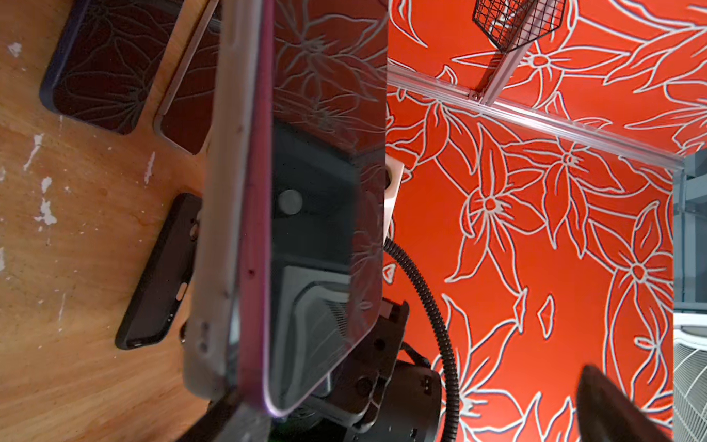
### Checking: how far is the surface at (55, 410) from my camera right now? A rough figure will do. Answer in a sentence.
The depth is 0.34 metres.

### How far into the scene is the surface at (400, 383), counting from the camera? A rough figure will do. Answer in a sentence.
The surface at (400, 383) sits about 0.25 metres away.

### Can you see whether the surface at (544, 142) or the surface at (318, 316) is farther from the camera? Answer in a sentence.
The surface at (544, 142) is farther.

